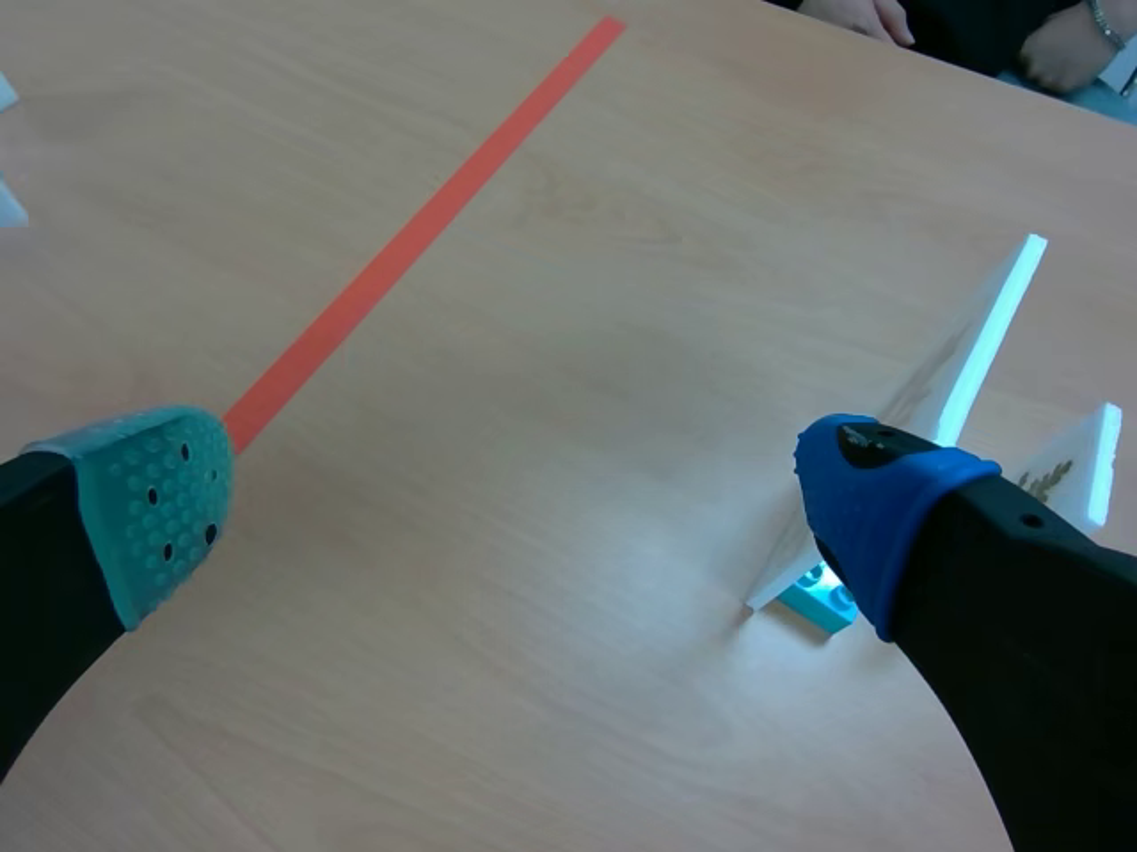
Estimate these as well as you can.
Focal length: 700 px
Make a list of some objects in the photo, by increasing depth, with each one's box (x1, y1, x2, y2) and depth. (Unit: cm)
white card: [748, 234, 1046, 609]; 19.8 cm
white card: [1004, 403, 1123, 534]; 25.0 cm
blue toy brick: [778, 563, 858, 634]; 29.3 cm
red tape strip: [224, 18, 625, 453]; 33.8 cm
blue toy brick: [0, 176, 28, 227]; 37.4 cm

